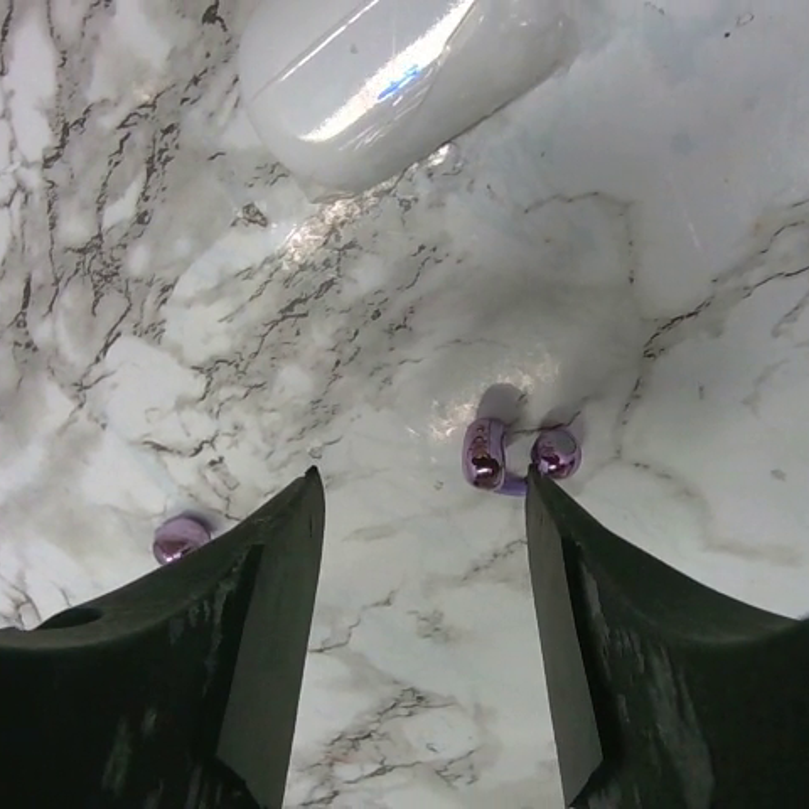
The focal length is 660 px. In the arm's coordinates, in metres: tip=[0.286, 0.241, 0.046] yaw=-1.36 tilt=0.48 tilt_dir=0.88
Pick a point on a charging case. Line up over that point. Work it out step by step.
Charging case: at (354, 91)
Going straight down, the gripper lands at: (463, 428)
Gap right in the picture ≈ -0.013 m
Gap up in the picture ≈ 0.082 m
Picture right, in the arm's axes = (cos(yaw), sin(yaw)) = (cos(-1.36), sin(-1.36)) = (0.209, -0.978)
Picture up, in the arm's axes = (-sin(yaw), cos(yaw)) = (0.978, 0.209)
Move = gap right × picture right + gap up × picture up = -0.013 × (0.209, -0.978) + 0.082 × (0.978, 0.209) = (0.077, 0.030) m
Target = tip + move = (0.286, 0.241) + (0.077, 0.030) = (0.363, 0.271) m
Length of the move = √(0.077² + 0.030²) = 0.083 m
Lined up before the move (within 0.02 m)? 0.083 ≥ 0.02, so no
